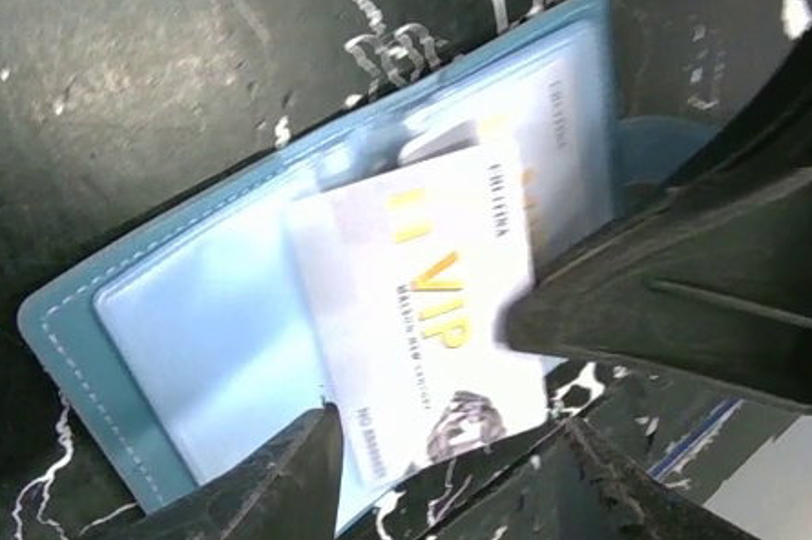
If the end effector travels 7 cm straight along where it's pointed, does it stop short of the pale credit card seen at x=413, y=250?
No.
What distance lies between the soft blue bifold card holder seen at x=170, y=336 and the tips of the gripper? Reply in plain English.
The soft blue bifold card holder is located 5.7 cm from the end effector's fingertips.
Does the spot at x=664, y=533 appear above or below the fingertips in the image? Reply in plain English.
The spot at x=664, y=533 appears below the fingertips in the image.
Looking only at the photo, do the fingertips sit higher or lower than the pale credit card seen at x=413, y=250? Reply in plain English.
In the photo, the fingertips appear lower than the pale credit card seen at x=413, y=250.
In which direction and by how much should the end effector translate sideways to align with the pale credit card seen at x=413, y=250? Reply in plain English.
Compared with the fingertips, the pale credit card seen at x=413, y=250 sits off to the side by 0.7 cm left.
